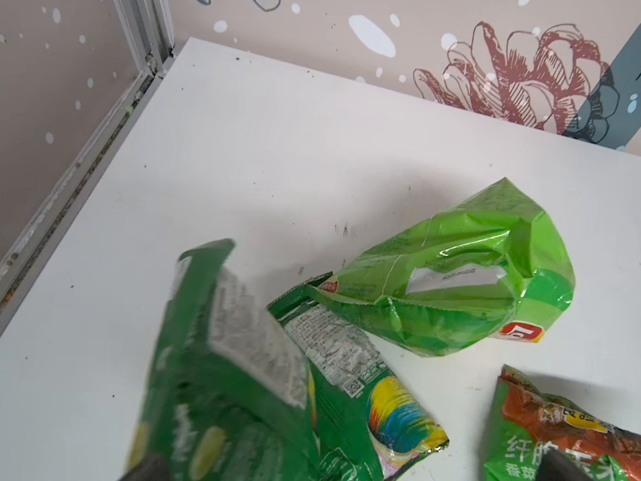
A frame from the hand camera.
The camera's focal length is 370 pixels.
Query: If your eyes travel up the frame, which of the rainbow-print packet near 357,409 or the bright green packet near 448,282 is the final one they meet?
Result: the bright green packet
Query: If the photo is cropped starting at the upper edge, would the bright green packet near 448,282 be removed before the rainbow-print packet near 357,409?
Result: yes
